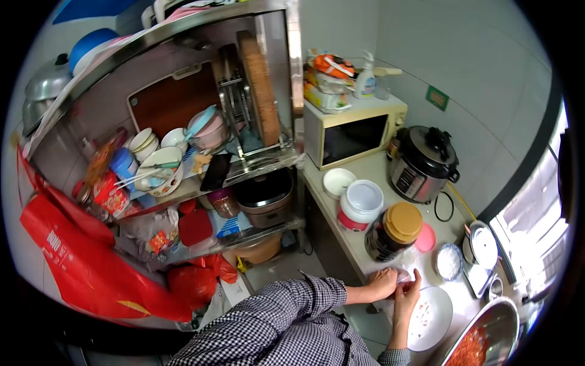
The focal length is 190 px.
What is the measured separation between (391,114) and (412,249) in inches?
20.91

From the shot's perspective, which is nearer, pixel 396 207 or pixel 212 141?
pixel 396 207

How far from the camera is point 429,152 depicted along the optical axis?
0.531 metres

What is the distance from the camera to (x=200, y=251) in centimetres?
81.7

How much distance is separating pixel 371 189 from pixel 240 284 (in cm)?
97.7

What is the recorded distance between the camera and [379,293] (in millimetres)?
314

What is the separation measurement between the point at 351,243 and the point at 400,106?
59.8 cm

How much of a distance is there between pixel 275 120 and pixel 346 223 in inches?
14.93

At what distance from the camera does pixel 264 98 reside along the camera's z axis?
0.388 metres

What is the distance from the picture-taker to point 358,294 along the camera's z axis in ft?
1.024

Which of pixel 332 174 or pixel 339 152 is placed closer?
pixel 332 174

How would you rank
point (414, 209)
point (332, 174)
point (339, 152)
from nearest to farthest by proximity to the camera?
point (414, 209)
point (332, 174)
point (339, 152)

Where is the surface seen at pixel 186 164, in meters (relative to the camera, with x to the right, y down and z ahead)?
(-0.358, -0.043, 0.602)

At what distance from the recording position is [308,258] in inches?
50.68

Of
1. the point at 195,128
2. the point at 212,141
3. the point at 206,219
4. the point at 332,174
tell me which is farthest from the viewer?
the point at 206,219

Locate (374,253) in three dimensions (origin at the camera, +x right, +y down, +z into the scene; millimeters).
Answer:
(275, 241, 505)

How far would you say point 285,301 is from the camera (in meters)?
0.255

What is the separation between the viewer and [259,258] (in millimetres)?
1150

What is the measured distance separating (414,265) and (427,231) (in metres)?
0.187

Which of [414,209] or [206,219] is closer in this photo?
[414,209]

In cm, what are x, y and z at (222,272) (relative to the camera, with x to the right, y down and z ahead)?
(-36.7, 55.1, 92.8)

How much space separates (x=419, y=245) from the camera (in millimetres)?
523

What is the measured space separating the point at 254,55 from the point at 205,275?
3.462ft
